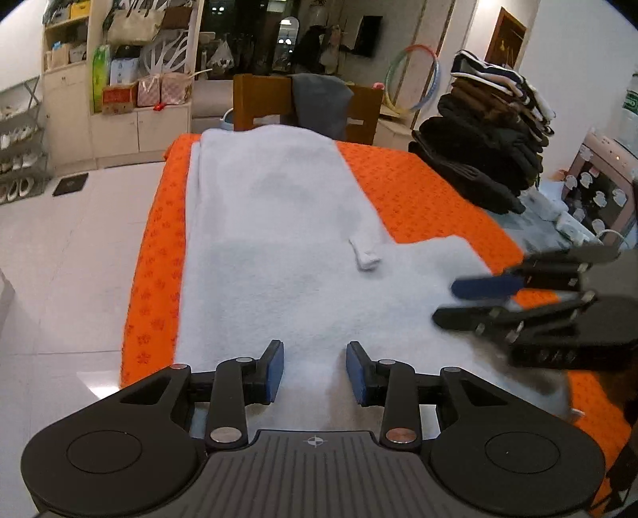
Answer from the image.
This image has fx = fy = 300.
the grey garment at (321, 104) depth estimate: 62.8 centimeters
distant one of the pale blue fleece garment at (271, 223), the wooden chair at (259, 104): the wooden chair
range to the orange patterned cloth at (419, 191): 51.8 centimeters
